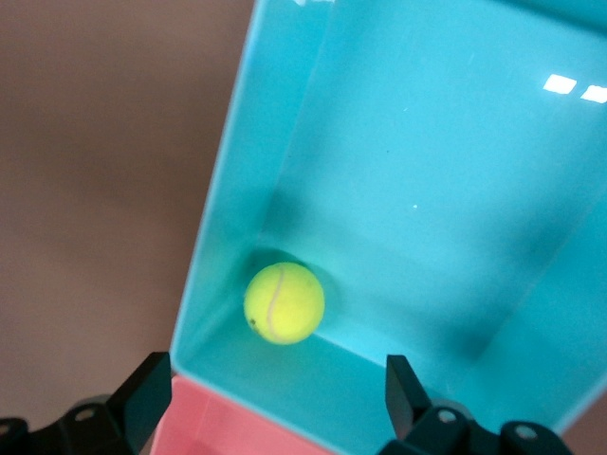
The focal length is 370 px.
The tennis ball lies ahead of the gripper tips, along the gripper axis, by 0.112 meters.
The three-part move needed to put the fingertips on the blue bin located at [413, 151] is 0.091 meters right, 0.104 meters up and 0.117 meters forward.
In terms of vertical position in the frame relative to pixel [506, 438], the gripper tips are further up.
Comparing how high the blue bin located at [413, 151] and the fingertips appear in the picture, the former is higher.
